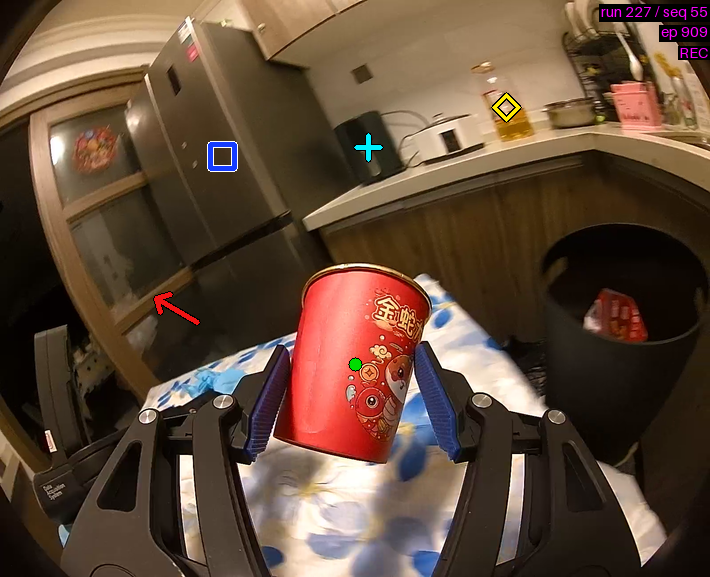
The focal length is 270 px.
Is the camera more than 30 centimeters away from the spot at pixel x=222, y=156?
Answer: Yep
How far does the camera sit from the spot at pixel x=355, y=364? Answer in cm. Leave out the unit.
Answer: 9.7
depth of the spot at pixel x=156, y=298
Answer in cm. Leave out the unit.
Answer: 104.8
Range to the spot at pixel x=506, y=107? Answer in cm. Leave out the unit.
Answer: 73.0
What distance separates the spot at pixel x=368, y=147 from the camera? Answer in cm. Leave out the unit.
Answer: 99.4
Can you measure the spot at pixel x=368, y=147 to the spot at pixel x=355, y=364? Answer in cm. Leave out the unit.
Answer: 106.9
